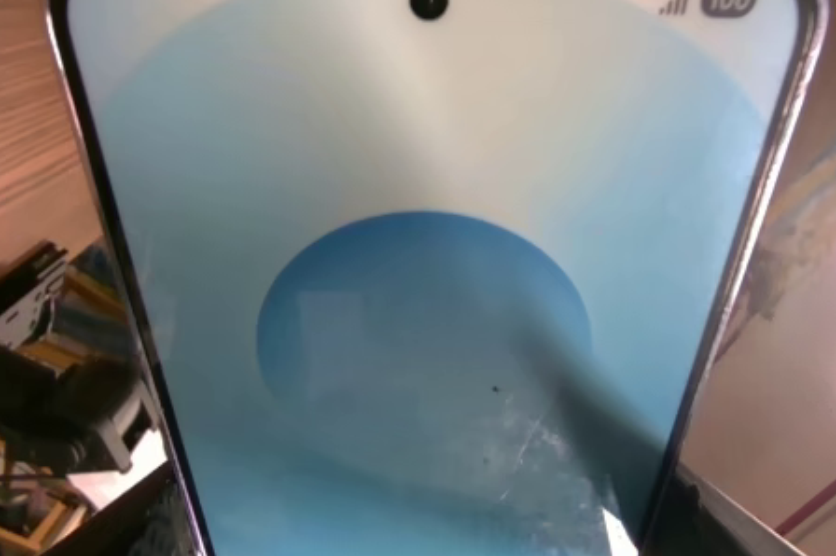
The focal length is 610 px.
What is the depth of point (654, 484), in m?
0.082
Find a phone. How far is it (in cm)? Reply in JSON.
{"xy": [433, 139], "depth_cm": 6.1}
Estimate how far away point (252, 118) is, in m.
0.061
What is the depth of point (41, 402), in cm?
46.3
